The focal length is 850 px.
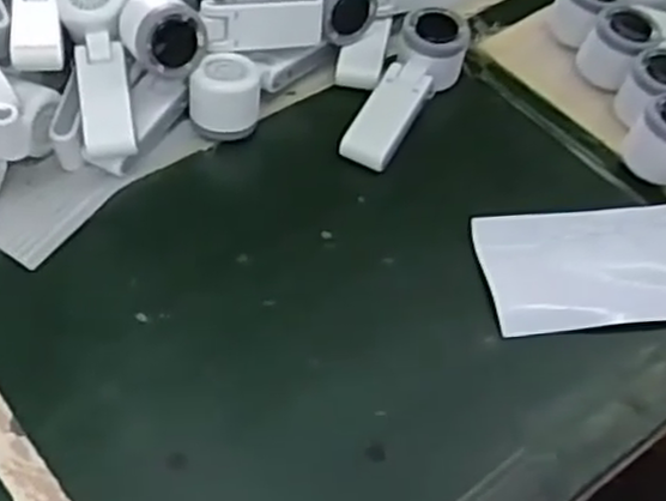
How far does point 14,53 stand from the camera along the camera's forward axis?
2.204 feet

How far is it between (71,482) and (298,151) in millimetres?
337

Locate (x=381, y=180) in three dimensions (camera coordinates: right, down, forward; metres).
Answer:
(0.040, -0.058, 0.711)

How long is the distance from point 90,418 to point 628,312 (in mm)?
382

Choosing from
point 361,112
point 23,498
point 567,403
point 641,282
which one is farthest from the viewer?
point 361,112

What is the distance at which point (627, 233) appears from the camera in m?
0.696

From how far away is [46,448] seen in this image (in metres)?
0.541

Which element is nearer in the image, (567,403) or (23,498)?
(23,498)

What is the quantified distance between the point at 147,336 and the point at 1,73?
251 millimetres

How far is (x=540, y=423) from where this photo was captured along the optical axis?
0.571m

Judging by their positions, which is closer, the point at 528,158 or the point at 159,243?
the point at 159,243

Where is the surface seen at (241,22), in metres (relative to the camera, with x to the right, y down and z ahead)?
(-0.076, -0.186, 0.705)

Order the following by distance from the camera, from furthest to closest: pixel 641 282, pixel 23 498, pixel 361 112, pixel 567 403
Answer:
pixel 361 112 > pixel 641 282 > pixel 567 403 > pixel 23 498

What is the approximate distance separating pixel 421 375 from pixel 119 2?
0.383 m

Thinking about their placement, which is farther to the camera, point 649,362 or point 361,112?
point 361,112

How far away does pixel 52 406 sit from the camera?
0.561 metres

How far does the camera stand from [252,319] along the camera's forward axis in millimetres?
610

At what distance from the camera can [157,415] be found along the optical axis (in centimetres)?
56.0

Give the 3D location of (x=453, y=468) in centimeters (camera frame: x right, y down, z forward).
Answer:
(7.9, 14.2, 54.9)

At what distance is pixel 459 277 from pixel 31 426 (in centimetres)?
33.0

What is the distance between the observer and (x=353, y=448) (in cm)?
55.7

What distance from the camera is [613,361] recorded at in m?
0.611

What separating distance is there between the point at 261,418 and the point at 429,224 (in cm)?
21.9
